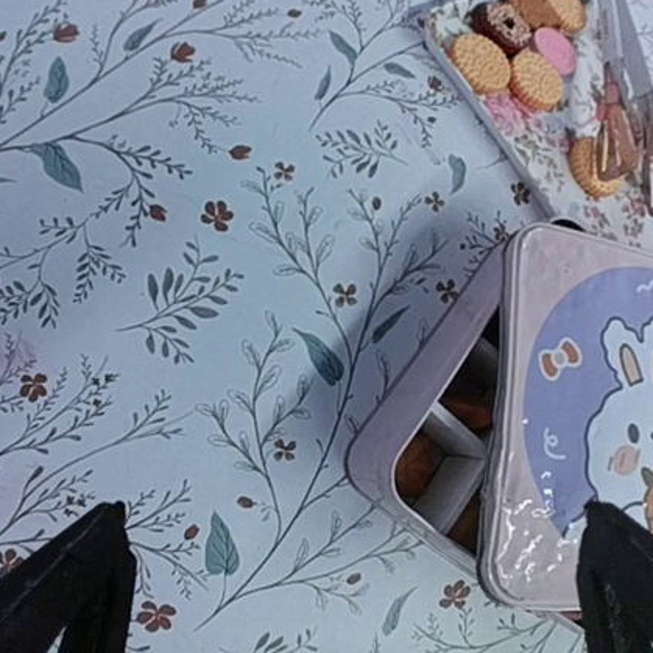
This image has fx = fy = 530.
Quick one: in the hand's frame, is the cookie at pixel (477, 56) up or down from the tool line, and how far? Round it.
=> 7 cm up.
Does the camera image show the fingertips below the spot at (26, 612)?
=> No.
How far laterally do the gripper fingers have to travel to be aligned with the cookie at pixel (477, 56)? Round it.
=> 8 cm to the right.
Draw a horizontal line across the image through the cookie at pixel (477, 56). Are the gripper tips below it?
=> Yes.
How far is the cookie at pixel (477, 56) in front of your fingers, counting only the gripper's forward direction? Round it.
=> Roughly 31 cm.
